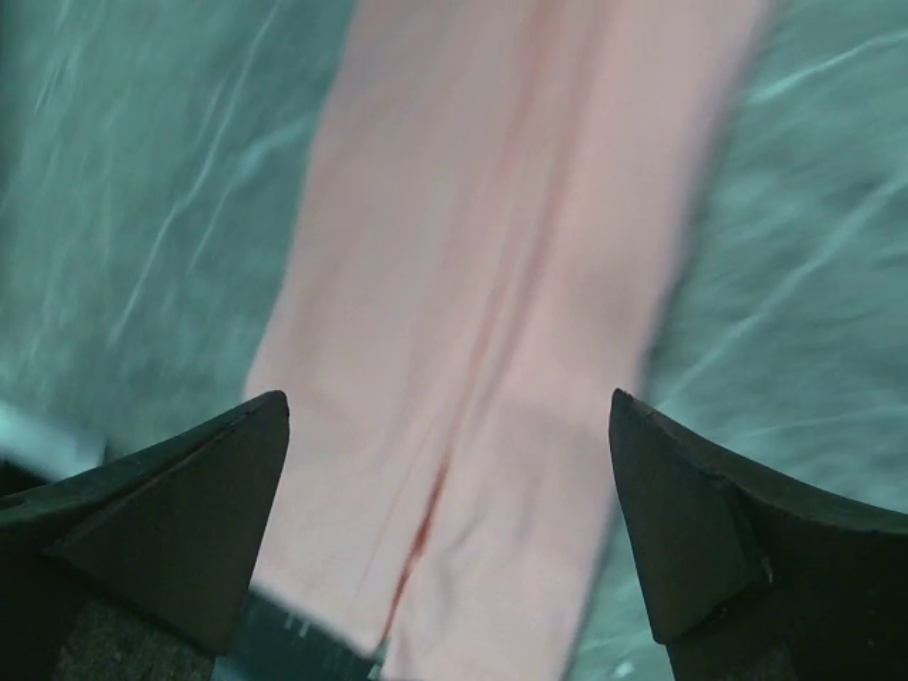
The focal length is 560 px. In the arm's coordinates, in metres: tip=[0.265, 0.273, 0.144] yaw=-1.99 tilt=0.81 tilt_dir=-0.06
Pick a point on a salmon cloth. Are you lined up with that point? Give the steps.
Salmon cloth: at (508, 152)
Going straight down, the gripper lands at: (552, 341)
Error right in the picture ~ -0.023 m
Error up in the picture ~ 0.091 m
Picture right, in the arm's axes = (cos(yaw), sin(yaw)) = (cos(-1.99), sin(-1.99)) = (-0.407, -0.913)
Picture up, in the arm's axes = (-sin(yaw), cos(yaw)) = (0.913, -0.407)
Move = error right * picture right + error up * picture up = -0.023 * (-0.407, -0.913) + 0.091 * (0.913, -0.407) = (0.092, -0.016) m
Goal = tip + move = (0.265, 0.273) + (0.092, -0.016) = (0.357, 0.257) m
Length of the move = sqrt(0.092**2 + (-0.016)**2) = 0.093 m
Lined up (within 0.02 m)? 0.093 >= 0.02, so no
